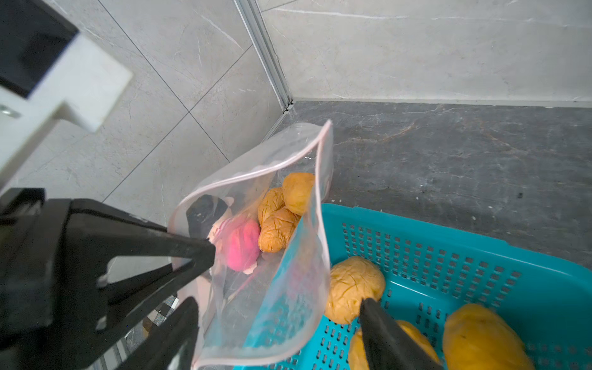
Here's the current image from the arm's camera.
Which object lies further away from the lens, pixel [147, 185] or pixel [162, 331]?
Pixel [147, 185].
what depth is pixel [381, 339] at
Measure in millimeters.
77 millimetres.
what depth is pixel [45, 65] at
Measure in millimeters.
64 millimetres.
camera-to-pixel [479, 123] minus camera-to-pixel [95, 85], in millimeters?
324 millimetres.
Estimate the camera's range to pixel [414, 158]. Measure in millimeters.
405 millimetres.
